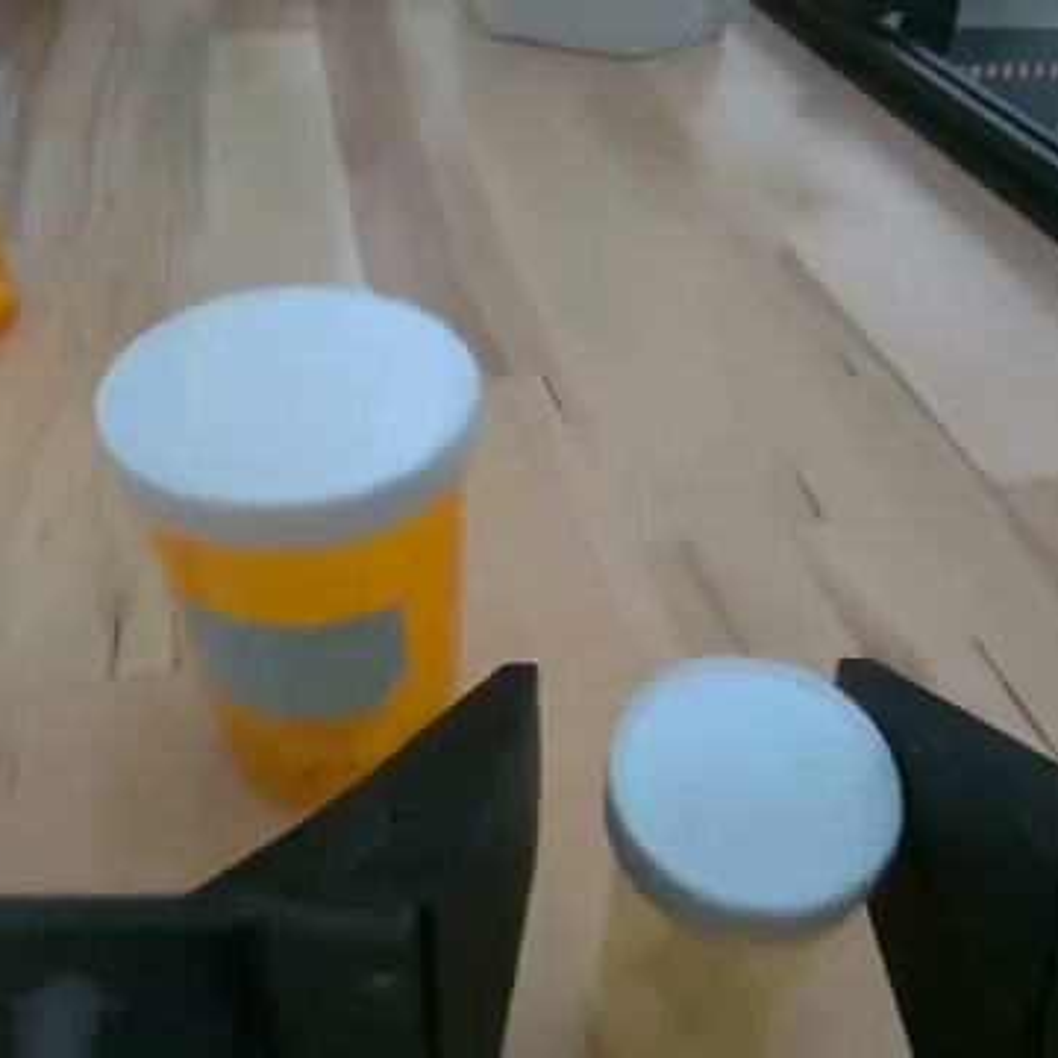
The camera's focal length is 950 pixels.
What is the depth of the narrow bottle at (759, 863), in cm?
8.2
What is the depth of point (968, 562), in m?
0.20
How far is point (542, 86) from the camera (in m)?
0.39
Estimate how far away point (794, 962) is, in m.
0.09
